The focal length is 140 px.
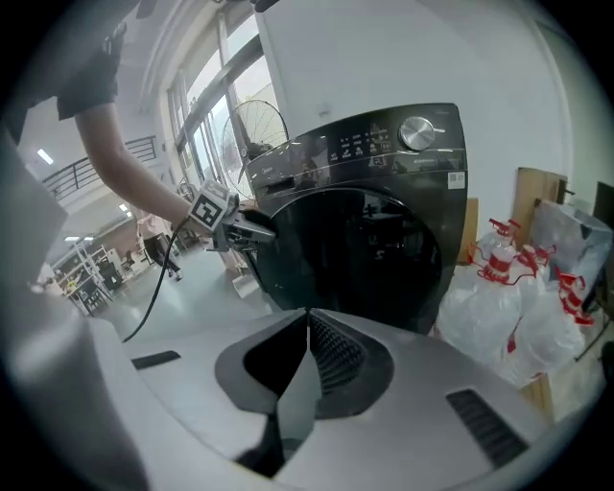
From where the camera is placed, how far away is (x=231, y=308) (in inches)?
42.29

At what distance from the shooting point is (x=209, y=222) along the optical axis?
0.255 m

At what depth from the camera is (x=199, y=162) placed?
2.574 m

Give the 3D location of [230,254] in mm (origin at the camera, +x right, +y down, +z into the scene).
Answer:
(-797, 136, 1355)

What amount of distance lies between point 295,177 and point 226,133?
95.75 inches

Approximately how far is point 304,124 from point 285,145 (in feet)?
3.199

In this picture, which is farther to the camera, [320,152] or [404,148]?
[320,152]

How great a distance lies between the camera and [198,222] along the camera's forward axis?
253mm

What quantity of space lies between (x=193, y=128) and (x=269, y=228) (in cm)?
383.8

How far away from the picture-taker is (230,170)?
2126 mm

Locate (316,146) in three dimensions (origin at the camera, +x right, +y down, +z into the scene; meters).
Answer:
(0.015, -0.225, 0.309)

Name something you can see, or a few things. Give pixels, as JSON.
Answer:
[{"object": "dark door glass", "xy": [355, 248]}]

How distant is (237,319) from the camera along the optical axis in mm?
954

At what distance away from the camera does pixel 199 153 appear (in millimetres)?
2426

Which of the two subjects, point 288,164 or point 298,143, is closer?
point 298,143

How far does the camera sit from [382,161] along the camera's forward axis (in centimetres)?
26.0

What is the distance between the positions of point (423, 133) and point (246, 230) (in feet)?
1.340

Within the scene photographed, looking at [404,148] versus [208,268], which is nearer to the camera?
[404,148]
